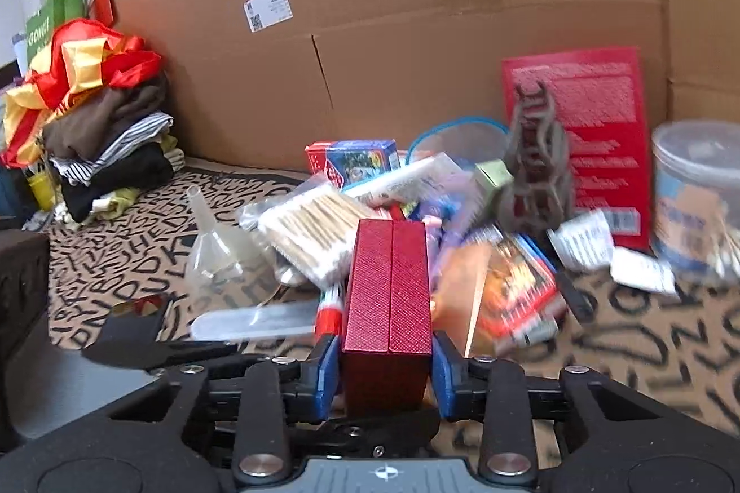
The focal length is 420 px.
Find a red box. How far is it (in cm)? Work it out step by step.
Position in the image: (385, 347)
Endpoints: (345, 318), (430, 318)
Size in pixels = 430 - 345 = 85 px
Real size ≈ 2.7 cm
Depth = focal length * real size / size in pixels = 420 * 2.7 / 85 = 13.3 cm
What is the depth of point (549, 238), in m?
0.265
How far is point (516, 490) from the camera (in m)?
0.049
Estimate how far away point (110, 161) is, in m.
0.574
